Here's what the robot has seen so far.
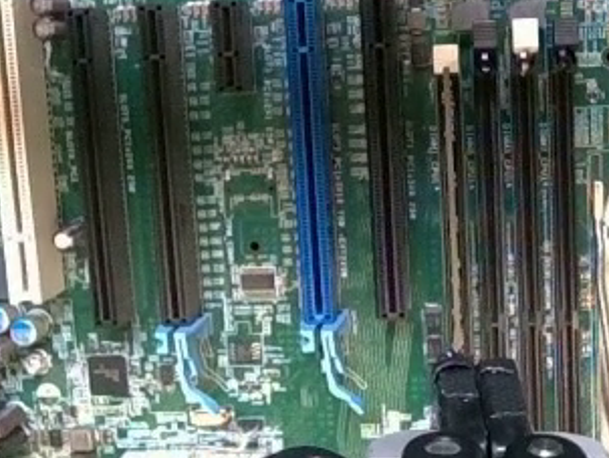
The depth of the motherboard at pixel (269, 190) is 22.9 cm.
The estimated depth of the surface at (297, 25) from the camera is 21.0 cm.
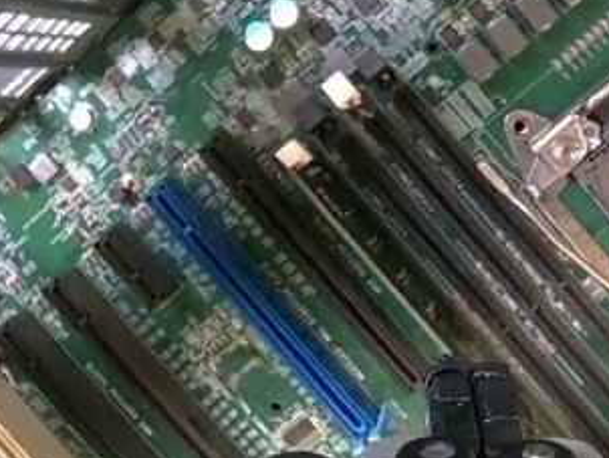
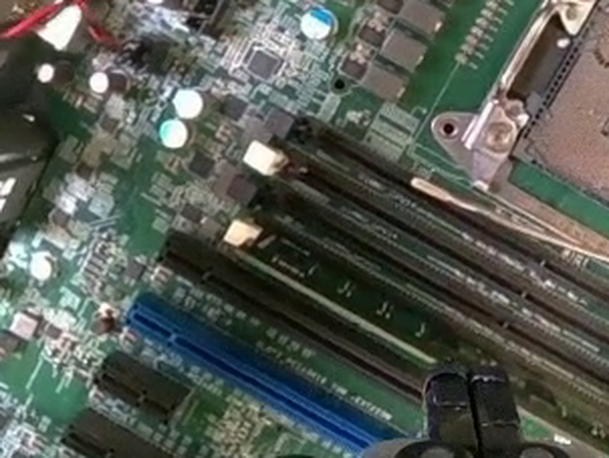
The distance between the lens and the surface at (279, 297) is 22.5 cm.
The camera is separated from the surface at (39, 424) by 25.4 cm.
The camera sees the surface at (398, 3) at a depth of 21.0 cm.
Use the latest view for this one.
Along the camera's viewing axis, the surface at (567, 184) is 21.1 cm out.
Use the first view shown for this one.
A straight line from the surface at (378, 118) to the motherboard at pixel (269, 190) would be 4.0 cm long.
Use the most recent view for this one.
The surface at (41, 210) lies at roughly 24.1 cm from the camera.
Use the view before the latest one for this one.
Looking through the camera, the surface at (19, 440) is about 24.2 cm away.
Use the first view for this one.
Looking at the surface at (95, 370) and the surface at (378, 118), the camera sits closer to the surface at (378, 118).
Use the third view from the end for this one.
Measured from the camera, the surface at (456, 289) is 22.2 cm away.
